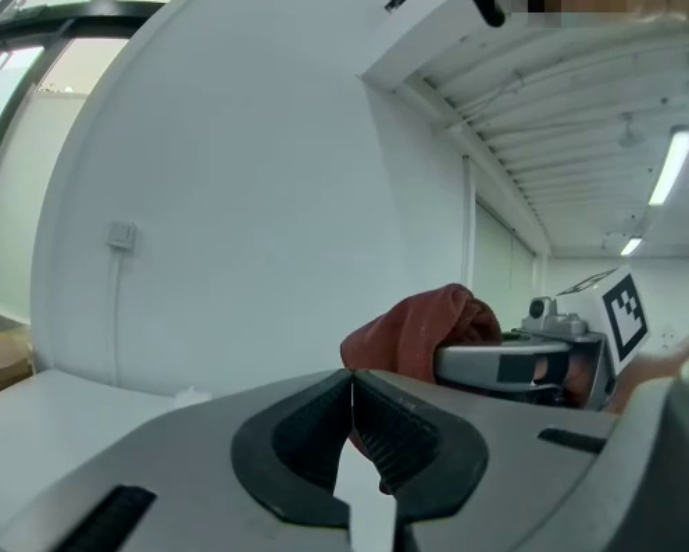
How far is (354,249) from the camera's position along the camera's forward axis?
0.949m

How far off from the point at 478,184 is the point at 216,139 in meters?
2.323

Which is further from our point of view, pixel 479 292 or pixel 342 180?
pixel 479 292

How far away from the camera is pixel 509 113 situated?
1.075 metres

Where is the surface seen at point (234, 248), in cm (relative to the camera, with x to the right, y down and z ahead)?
(-39.0, -9.7, 68.7)

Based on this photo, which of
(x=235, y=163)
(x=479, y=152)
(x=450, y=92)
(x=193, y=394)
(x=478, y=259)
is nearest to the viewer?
(x=193, y=394)

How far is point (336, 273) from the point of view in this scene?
35.42 inches

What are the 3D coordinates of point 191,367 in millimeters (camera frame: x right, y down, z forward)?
(-532, 322, 602)

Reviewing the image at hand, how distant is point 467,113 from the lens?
4.012 ft

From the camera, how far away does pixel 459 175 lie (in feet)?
4.881

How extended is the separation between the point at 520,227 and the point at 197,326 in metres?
4.007

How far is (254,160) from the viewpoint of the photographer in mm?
702

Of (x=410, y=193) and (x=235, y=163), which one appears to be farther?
(x=410, y=193)

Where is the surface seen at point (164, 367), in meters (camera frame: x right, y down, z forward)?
(-0.614, 0.318, 0.556)

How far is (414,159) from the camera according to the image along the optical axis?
1.175 meters

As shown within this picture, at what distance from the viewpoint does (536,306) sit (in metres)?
0.159

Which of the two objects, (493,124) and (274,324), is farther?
(493,124)

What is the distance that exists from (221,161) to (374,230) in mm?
724

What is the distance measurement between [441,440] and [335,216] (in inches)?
35.34

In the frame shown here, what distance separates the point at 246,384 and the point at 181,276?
45.5 centimetres

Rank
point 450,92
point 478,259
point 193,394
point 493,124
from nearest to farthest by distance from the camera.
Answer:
point 193,394, point 450,92, point 493,124, point 478,259

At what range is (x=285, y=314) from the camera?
0.783 metres

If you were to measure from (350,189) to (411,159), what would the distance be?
0.553 m
